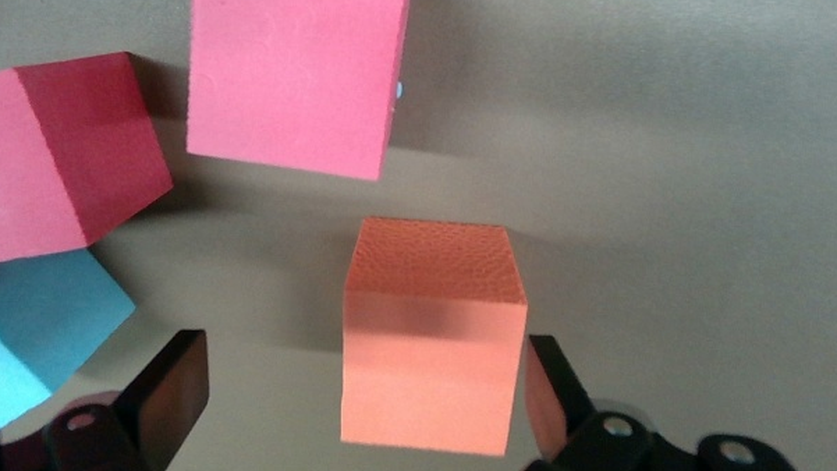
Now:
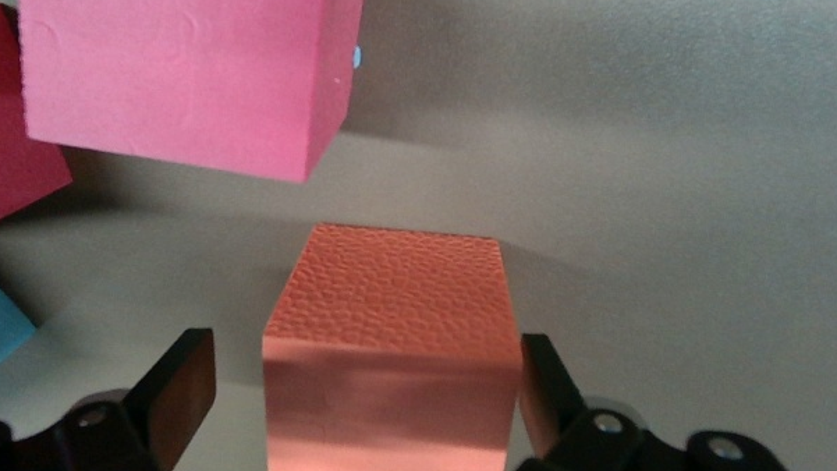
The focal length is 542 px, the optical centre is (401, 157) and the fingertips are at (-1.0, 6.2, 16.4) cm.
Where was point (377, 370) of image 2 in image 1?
[425, 314]
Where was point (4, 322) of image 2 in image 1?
[112, 304]
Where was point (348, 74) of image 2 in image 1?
[394, 103]
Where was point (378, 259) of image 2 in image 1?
[416, 241]
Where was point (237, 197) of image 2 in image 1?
[303, 197]
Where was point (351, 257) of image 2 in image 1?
[396, 240]
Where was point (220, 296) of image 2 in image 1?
[287, 277]
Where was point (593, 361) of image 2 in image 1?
[581, 324]
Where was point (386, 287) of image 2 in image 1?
[425, 260]
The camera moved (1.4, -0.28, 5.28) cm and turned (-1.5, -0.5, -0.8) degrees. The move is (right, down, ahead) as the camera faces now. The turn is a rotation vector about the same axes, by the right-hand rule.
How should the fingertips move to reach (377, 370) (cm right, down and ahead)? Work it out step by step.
Match in image 1: (425, 314)
Lens distortion: small
Without the rotation = (425, 314) rotated by (1.5, 0.5, 0.8) degrees = (427, 299)
Disparity in y = 299 − 370 = -71 px
Pixels from centre = 299 − 157 = 142 px
Depth = (focal length × move down − pixels from centre × move ahead) / disparity = (542 × (-0.28) − 142 × 5.28) / (-71) = (-151.76 − 749.76) / (-71) = -901.52 / (-71) = 12.7 cm
Right of the camera = (x − centre x) × depth / focal length = (377 − 401) × 12.7 / 542 = -0.6 cm
Down from the camera = (y − centre y) × depth / focal length = (370 − 157) × 12.7 / 542 = 5.0 cm
From the fingertips = (right, down, depth) − fingertips = (-0.6, 5.0, 12.7) − (-1.0, 6.2, 16.4) = (0.4, -1.2, -3.7) cm
Between the fingers? maybe
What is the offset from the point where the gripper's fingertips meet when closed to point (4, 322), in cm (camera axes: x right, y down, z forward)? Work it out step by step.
Match in image 1: (112, 304)
Lens distortion: small
Without the rotation = (112, 304) rotated by (1.5, 0.5, 0.8) degrees = (118, 284)
Disparity in x = 118 − 4 = 114 px
Pixels from centre = 118 − 401 = -283 px
Depth = (focal length × move right − pixels from centre × move ahead) / disparity = (542 × 1.4 − (-283) × 5.28) / 114 = (758.8 − (-1494.24)) / 114 = 2253.04 / 114 = 19.8 cm
Right of the camera ≈ -14.7 cm
Down from the camera ≈ 6.1 cm
From the fingertips = (right, down, depth) − fingertips = (-14.7, 6.1, 19.8) − (-1.0, 6.2, 16.4) = (-13.7, -0.1, 3.4) cm
Between the fingers? no
